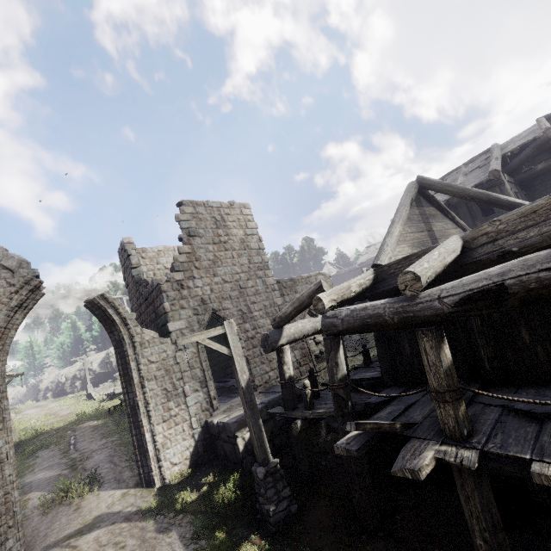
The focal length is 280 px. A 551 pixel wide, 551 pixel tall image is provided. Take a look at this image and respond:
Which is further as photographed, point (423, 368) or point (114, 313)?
point (114, 313)

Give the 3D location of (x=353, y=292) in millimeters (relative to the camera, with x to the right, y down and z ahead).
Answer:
(1913, 412, 6766)

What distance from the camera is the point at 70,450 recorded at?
14.6 meters

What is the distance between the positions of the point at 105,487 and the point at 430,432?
1126cm

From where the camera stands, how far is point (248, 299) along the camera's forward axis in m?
13.7

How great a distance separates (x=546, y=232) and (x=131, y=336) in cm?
1160

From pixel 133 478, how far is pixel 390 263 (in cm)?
1149

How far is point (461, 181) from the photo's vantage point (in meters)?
18.4

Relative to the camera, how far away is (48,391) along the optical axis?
147ft

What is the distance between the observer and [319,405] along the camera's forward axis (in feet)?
23.5

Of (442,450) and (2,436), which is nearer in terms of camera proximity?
(442,450)

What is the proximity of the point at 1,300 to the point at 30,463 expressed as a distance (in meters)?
11.4

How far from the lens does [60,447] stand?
15.5m

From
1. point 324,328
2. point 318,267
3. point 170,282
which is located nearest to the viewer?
point 324,328

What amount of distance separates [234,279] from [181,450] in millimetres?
7299

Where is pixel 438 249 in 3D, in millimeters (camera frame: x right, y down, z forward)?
(3107, -500, 5246)

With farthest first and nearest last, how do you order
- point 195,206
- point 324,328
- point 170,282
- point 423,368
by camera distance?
point 195,206
point 170,282
point 423,368
point 324,328

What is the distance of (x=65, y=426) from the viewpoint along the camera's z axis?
65.4 feet

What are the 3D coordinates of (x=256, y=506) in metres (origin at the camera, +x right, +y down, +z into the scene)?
(-0.45, 5.60, 6.68)

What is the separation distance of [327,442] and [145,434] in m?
6.15

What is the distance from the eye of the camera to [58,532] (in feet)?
26.0

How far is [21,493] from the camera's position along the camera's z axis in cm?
1096

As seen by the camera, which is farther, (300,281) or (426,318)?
(300,281)
